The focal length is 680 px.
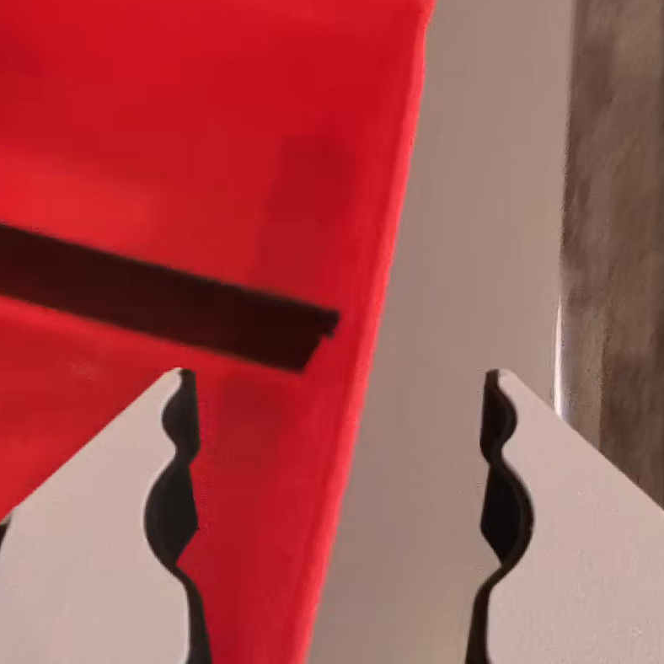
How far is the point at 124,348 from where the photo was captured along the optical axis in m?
0.327

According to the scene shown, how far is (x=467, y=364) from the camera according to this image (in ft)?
1.170

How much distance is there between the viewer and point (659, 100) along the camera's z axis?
145.8 cm

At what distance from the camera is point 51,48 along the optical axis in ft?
1.187

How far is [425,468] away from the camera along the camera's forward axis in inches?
12.98

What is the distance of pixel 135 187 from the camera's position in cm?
36.1

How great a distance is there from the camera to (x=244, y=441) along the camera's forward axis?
0.318 m
